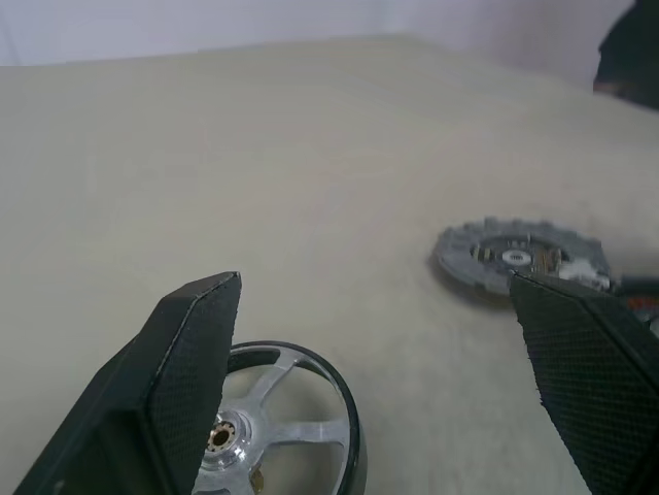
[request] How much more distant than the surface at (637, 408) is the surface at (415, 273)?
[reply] About 179 mm.
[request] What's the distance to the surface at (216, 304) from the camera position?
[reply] It's roughly 86 mm from the lens.
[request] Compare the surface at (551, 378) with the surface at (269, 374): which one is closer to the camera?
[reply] The surface at (551, 378) sits closer.
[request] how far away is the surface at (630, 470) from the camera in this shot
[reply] I'd say 62 mm.
